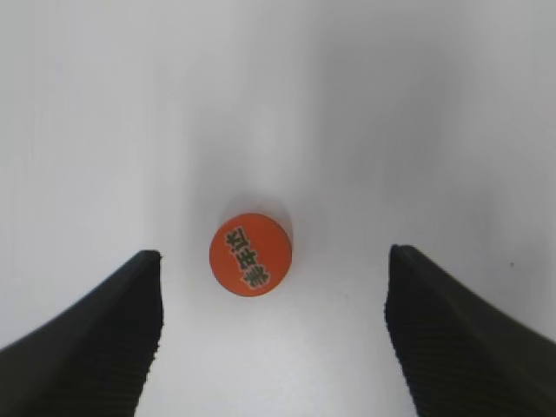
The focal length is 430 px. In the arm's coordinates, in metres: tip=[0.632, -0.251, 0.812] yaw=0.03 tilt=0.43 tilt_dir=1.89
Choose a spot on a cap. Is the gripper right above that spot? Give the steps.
Cap: pixel (250, 254)
Going straight down, the gripper lands at: (283, 266)
Error right in the image ≈ -0.011 m
Error up in the image ≈ 0.004 m
Image right, in the arm's axes = (cos(yaw), sin(yaw)) = (cos(0.03), sin(0.03)) = (1.000, 0.030)
Image up, in the arm's axes = (-sin(yaw), cos(yaw)) = (-0.030, 1.000)
Move = error right · image right + error up · image up = -0.011 · (1.000, 0.030) + 0.004 · (-0.030, 1.000) = (-0.011, 0.004) m
New position = tip + move = (0.632, -0.251) + (-0.011, 0.004) = (0.621, -0.247) m
Distance to move = √((-0.011)² + 0.004²) = 0.012 m
Lined up (within 0.02 m)? 0.012 < 0.02, so yes
